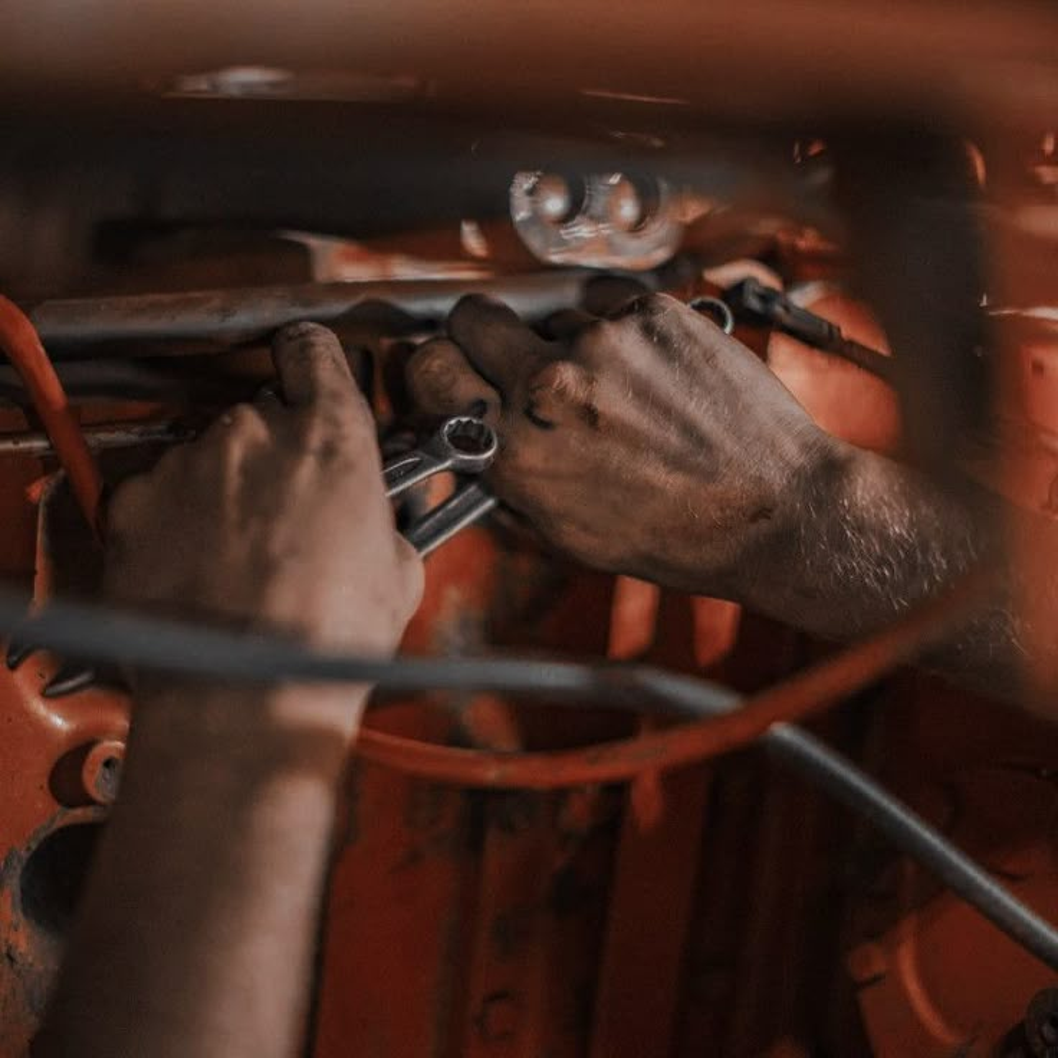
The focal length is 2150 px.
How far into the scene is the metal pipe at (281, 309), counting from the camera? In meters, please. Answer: 0.81 metres
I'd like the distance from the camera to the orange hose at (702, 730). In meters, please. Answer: 0.74 metres
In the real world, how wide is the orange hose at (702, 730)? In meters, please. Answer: 0.01 metres
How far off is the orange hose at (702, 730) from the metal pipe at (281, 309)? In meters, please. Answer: 0.23 metres
